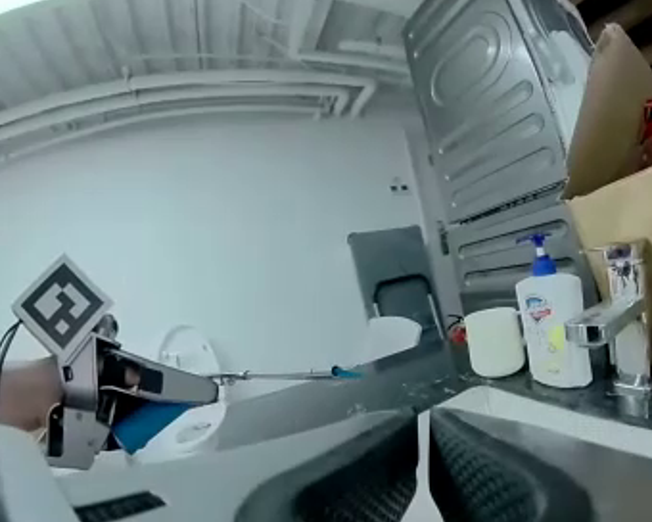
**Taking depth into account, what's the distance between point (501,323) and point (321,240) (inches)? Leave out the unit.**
81.3

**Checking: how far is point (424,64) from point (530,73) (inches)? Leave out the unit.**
18.8

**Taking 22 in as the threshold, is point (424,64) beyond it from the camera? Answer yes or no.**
Yes.

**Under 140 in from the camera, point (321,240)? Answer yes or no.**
Yes.

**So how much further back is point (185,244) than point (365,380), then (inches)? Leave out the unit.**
64.4

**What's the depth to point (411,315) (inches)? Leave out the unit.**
89.5

